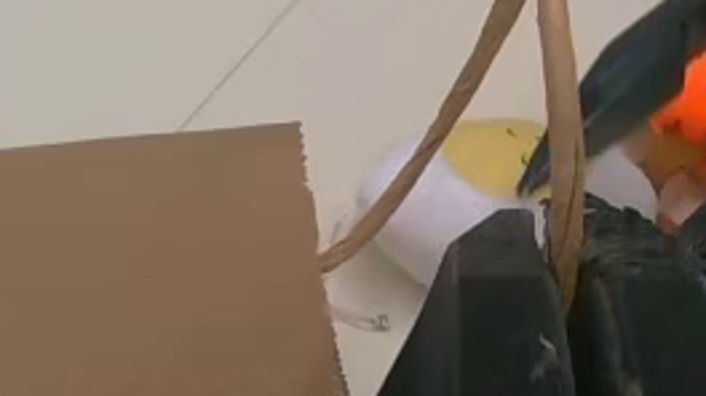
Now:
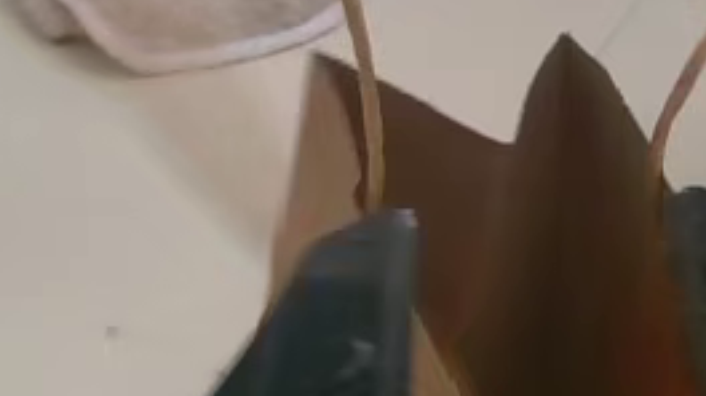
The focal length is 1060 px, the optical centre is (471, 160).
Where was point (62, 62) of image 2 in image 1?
out of view
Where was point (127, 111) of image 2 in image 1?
out of view
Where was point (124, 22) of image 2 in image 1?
out of view
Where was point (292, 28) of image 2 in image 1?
out of view
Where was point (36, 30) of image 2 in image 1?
out of view
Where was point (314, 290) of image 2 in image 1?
on the gripper
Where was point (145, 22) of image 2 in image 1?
out of view
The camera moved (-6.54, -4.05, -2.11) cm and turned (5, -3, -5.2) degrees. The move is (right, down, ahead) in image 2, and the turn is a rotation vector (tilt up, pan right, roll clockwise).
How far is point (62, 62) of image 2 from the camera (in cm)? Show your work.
Match in image 1: out of view, so can't triangulate
Depth ≈ 54.6 cm
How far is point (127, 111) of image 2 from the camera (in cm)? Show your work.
Match in image 1: out of view, so can't triangulate
Depth ≈ 51.7 cm
